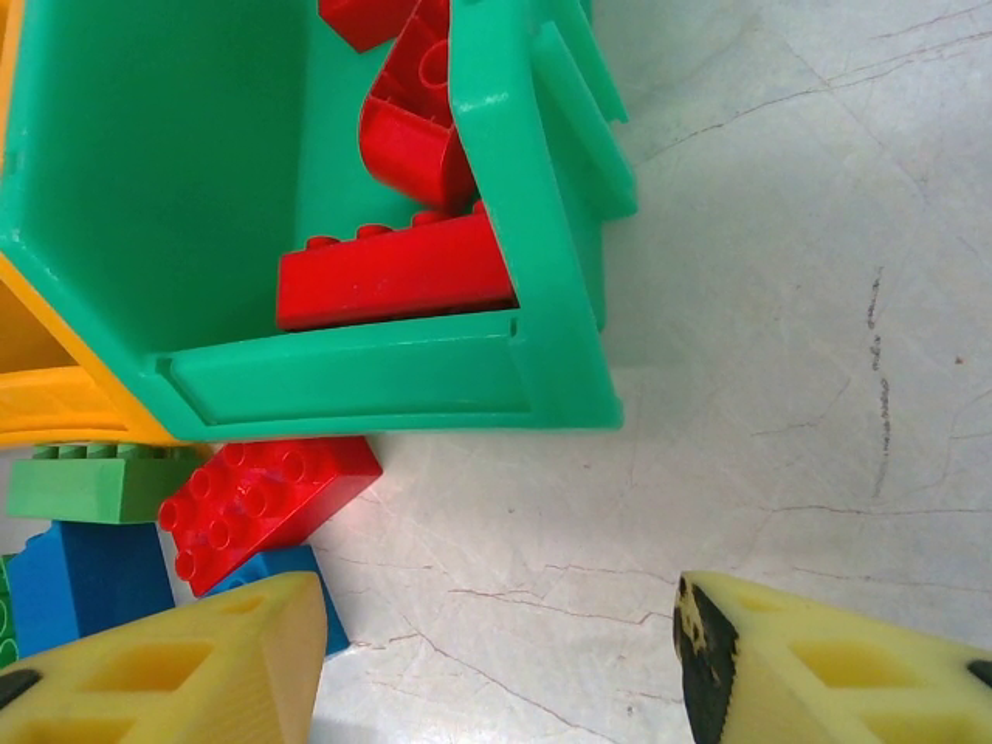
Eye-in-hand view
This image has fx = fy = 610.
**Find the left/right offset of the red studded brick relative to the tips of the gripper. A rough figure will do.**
The left/right displacement of the red studded brick relative to the tool tip is 0.06 m to the left.

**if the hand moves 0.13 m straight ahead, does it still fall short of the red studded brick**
no

